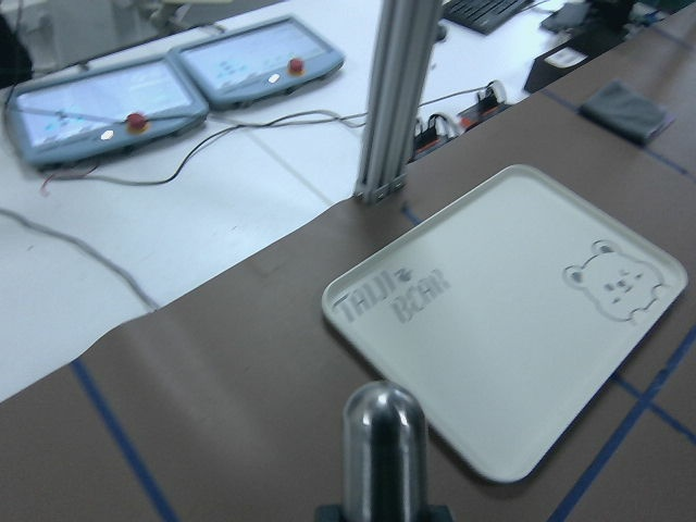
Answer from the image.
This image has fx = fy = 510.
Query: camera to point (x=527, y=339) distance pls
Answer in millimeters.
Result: 528 mm or so.
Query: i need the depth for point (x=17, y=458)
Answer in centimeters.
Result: 41.8 cm from the camera.
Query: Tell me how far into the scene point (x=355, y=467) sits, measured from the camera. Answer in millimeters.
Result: That's 145 mm.
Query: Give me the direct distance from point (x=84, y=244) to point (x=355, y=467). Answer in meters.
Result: 0.633 m or so.
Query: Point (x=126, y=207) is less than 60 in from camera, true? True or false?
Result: True.
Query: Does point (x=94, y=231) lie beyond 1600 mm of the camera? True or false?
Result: False.
